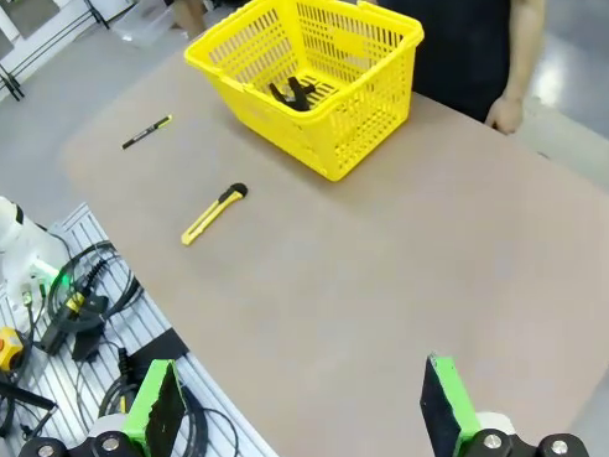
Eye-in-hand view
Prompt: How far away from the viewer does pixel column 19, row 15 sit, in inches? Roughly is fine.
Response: 124 inches.

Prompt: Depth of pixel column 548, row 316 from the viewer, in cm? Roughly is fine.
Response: 52 centimetres.

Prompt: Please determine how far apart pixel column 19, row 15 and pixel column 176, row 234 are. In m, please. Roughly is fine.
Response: 3.87 metres.

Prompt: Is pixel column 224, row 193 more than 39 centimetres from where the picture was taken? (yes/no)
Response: Yes.

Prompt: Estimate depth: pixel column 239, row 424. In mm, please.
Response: 697 millimetres.

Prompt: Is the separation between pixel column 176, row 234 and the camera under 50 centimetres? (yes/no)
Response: No.

